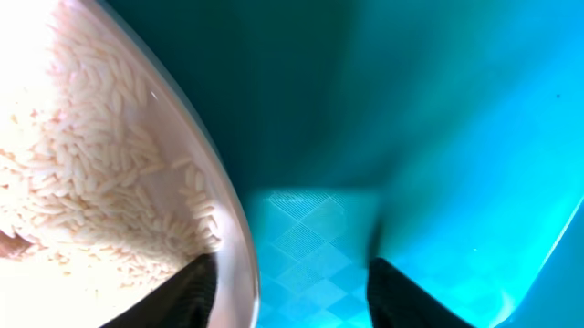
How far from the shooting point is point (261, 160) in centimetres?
7.9

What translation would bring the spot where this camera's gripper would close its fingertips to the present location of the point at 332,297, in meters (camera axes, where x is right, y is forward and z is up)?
(0.016, 0.012, -0.015)

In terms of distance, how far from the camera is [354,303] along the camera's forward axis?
0.359ft

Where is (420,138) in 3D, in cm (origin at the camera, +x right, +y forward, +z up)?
(3.2, 7.4, 0.7)

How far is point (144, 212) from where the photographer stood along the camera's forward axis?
3.38 inches

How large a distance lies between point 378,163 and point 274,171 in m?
0.028

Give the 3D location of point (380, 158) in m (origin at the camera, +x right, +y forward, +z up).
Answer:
(0.023, 0.077, 0.002)

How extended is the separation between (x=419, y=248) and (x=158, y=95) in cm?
8.7

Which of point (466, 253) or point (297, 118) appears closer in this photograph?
point (297, 118)

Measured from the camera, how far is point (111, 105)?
0.072m

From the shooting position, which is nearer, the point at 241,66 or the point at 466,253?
the point at 241,66

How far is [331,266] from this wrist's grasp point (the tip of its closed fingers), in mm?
14

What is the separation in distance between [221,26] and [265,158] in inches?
1.30

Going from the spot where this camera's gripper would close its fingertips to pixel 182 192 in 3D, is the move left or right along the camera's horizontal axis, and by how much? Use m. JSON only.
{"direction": "left", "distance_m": 0.030}

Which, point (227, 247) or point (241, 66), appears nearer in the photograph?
point (241, 66)

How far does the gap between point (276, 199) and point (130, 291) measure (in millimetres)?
60

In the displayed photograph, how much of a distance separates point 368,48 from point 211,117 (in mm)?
40

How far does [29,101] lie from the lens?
7.2cm

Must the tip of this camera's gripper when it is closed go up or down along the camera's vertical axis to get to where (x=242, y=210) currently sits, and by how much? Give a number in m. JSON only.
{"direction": "up", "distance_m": 0.020}

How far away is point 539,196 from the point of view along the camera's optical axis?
0.083m

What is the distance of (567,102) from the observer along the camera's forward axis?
0.069 m

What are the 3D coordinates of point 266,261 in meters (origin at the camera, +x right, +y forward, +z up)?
(-0.008, 0.098, -0.032)

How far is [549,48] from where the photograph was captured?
0.063 m

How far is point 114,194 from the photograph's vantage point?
0.273ft

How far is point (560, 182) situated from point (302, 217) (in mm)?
72
